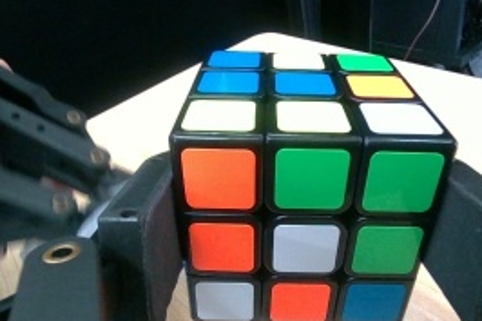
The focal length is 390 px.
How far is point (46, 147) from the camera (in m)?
0.148
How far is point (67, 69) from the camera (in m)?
0.768
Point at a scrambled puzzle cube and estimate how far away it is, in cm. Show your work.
Position in the image: (312, 147)
Opposite edges: (175, 184), (441, 191)
Apparent size = sqrt((441 - 175)^2 + (191 - 184)^2) = 266 px
Physical size: about 5.5 cm
Depth = focal length * physical size / apparent size = 390 * 5.5 / 266 = 8.1 cm
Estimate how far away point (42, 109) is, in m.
0.155
